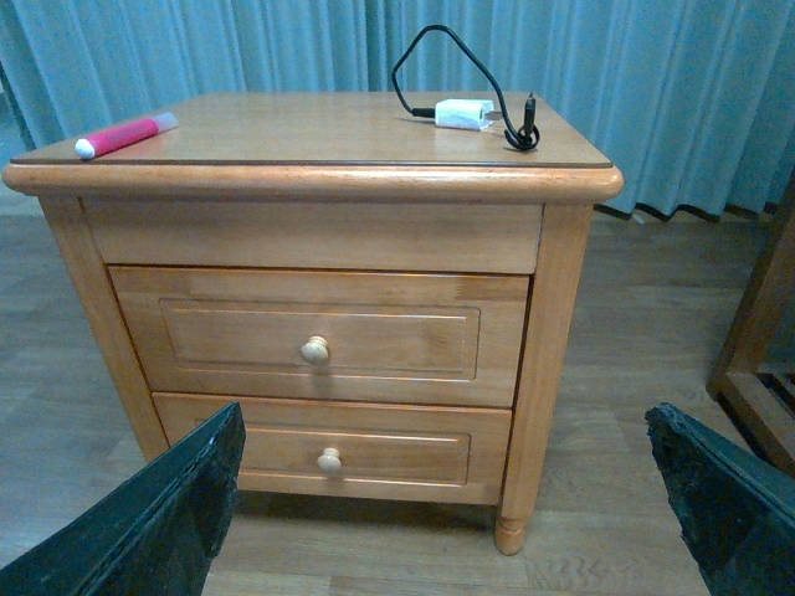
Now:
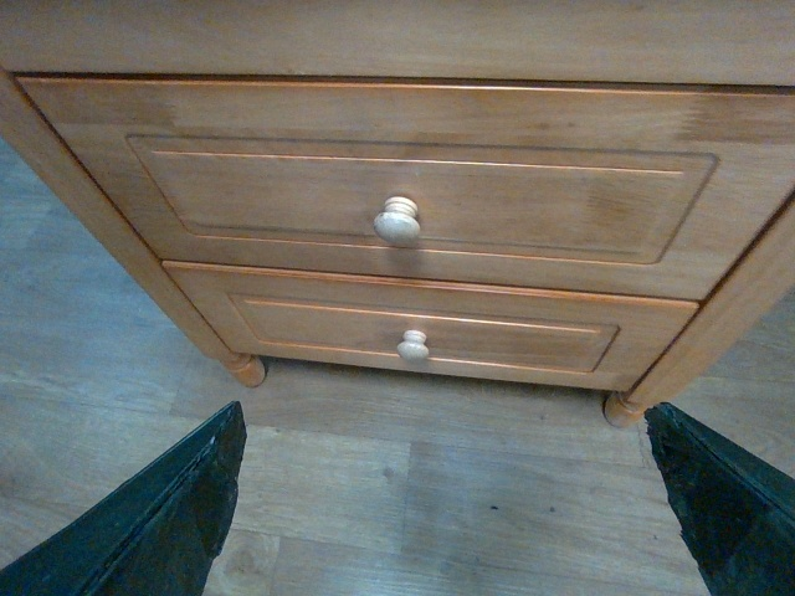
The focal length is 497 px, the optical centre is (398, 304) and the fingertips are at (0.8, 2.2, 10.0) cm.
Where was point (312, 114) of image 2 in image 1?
[268, 287]
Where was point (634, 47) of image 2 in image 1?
[421, 255]
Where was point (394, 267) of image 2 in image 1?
[315, 391]
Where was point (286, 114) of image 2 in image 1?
[254, 287]
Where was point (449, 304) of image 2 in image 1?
[352, 421]
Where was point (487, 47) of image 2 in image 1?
[354, 255]
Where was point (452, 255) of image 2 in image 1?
[351, 378]
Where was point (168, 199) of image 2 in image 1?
[172, 341]
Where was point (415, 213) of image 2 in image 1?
[325, 345]
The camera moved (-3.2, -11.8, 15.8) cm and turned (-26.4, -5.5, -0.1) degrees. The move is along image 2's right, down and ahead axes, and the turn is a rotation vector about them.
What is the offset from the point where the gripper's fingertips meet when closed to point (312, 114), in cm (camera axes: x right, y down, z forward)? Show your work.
In image 1: (268, 287)
Lens distortion: small
Without the rotation = (268, 287) rotated by (26.4, 5.5, 0.1) degrees = (305, 39)
Shift in y = 39 - 114 = -75 px
Pixels from centre = 39 - 304 = -265 px
Depth = (focal length * move down - pixels from centre * move ahead) / shift = (497 * (-11.8) - (-265) * 15.8) / (-75) = (-5864.6 - (-4187)) / (-75) = -1677.6 / (-75) = 22.4 cm
Right of the camera = (x - centre x) * depth / focal length = (312 - 398) * 22.4 / 497 = -3.9 cm
Down from the camera = (y - centre y) * depth / focal length = (114 - 304) * 22.4 / 497 = -8.6 cm
Offset = (right, down, depth) - fingertips = (-3.9, -8.6, 22.4) - (0.8, 2.2, 10.0) = (-4.7, -10.8, 12.4) cm
Between the fingers? no
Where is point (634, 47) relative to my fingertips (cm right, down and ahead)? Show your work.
In image 1: (421, 255)
Lens distortion: small
Without the rotation = (421, 255) rotated by (26.4, 5.5, 0.1) degrees = (479, -9)
Shift in x = 479 - 634 = -155 px
Pixels from centre = 479 - 398 = 81 px
Depth = (focal length * move right - pixels from centre * move ahead) / shift = (497 * (-3.2) - 81 * 15.8) / (-155) = (-1590.4 - 1279.8) / (-155) = -2870.2 / (-155) = 18.5 cm
Right of the camera: about 8.9 cm
Down from the camera: about -9.7 cm
Offset = (right, down, depth) - fingertips = (8.9, -9.7, 18.5) - (0.8, 2.2, 10.0) = (8.1, -11.9, 8.5) cm
Between the fingers? no
